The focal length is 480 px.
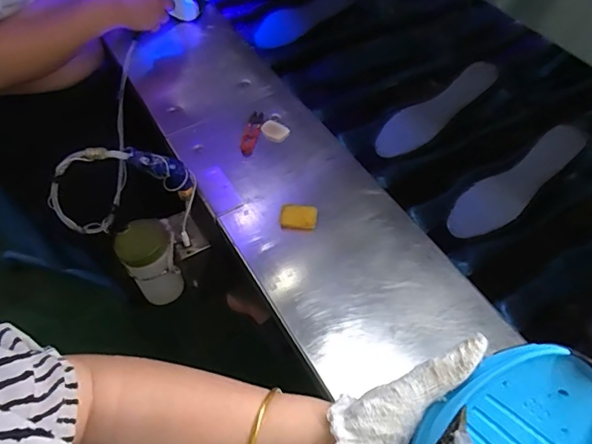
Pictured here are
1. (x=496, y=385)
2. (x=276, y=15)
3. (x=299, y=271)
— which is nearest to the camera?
(x=496, y=385)

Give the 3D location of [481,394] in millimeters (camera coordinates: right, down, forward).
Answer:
(120, 111, 309)

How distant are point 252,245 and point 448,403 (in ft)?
1.293

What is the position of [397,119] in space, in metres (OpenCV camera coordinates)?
(0.182, -0.183, 0.850)

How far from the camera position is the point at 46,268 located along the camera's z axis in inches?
53.79

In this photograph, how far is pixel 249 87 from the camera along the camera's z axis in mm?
870

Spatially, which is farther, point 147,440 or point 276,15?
point 276,15

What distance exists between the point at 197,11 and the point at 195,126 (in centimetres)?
35.0

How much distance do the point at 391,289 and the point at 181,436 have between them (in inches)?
13.95

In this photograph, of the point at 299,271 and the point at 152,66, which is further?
the point at 152,66

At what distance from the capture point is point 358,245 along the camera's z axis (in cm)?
66.4

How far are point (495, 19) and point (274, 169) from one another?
0.778 meters

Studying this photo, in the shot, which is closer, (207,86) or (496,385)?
(496,385)

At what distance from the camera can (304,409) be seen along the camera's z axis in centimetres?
34.2

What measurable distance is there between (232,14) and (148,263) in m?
0.661

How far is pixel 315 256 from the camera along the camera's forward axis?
65.5 cm

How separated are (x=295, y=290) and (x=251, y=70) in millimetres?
464

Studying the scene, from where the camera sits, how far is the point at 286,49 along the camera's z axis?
3.417 feet

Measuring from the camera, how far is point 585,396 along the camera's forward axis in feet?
0.986

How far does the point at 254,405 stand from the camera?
35.0 centimetres

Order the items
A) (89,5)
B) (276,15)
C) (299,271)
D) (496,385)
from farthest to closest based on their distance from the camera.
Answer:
1. (276,15)
2. (89,5)
3. (299,271)
4. (496,385)

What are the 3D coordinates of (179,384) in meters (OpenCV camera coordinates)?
(-0.085, 0.119, 0.352)

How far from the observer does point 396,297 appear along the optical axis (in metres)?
0.612
